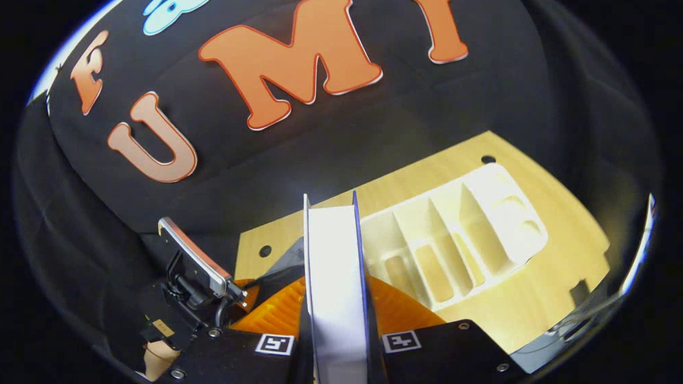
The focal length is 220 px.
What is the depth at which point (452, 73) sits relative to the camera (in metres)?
0.47

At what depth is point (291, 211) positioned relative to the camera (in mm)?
778

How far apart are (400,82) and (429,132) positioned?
0.23 m

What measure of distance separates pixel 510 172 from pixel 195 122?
910 mm

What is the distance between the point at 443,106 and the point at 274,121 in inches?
19.23

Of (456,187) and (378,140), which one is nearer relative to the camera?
(456,187)

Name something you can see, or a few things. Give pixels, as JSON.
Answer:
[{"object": "bookshelf", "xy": [458, 237]}, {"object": "wooden table", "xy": [550, 264]}]

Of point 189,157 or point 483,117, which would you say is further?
point 483,117

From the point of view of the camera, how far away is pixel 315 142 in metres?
0.58

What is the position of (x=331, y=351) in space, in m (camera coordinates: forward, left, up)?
(0.092, 0.004, -0.103)

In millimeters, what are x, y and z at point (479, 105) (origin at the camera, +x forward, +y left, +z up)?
(581, -477, 330)

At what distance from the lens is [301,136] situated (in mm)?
547

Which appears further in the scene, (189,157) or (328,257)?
(189,157)

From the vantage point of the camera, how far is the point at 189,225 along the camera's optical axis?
661 millimetres

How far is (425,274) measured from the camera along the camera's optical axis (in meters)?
0.44

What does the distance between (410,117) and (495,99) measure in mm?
374

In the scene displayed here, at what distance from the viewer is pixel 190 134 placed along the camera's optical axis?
44.3cm

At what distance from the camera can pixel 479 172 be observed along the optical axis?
38.8 cm
